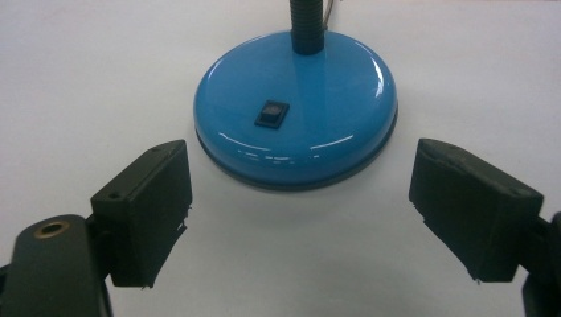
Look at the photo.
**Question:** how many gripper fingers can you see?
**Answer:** There are two gripper fingers in view.

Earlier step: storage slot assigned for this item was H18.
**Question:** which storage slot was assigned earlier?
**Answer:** Slot H18

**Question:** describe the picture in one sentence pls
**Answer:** Two dark gripper fingers are open in front of a shiny round blue base with a small black switch and a dark ribbed stem, on a pale surface.

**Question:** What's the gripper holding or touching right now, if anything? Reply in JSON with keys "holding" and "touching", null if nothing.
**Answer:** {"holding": null, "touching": null}

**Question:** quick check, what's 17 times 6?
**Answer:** 17 times 6 is 102.

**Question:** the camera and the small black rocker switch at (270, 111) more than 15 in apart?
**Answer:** no

